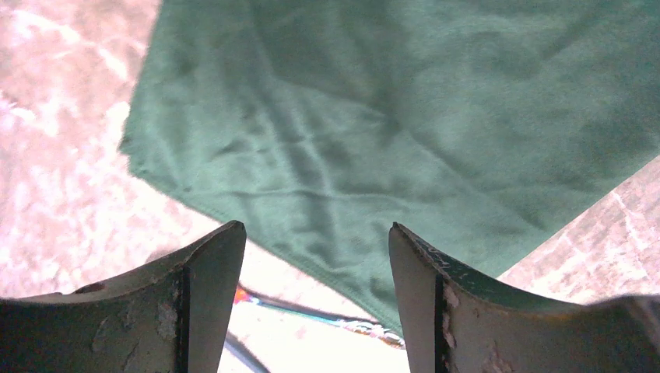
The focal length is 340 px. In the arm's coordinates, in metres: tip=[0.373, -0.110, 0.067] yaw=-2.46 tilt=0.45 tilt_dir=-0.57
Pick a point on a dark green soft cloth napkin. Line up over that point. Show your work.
Dark green soft cloth napkin: pixel (338, 116)
Spot straight below the gripper: (333, 176)
Gap right in the image ≈ 0.002 m
Gap up in the image ≈ 0.036 m
Image right, in the arm's axes = (cos(yaw), sin(yaw)) = (cos(-2.46), sin(-2.46)) = (-0.777, -0.630)
Image up, in the arm's axes = (-sin(yaw), cos(yaw)) = (0.630, -0.777)
Move = gap right × image right + gap up × image up = 0.002 × (-0.777, -0.630) + 0.036 × (0.630, -0.777) = (0.021, -0.029) m
Target = tip + move = (0.373, -0.110) + (0.021, -0.029) = (0.394, -0.139) m
Distance to move = √(0.021² + (-0.029)²) = 0.036 m
Lined up to begin with (within 0.02 m)? 0.036 ≥ 0.02, so no
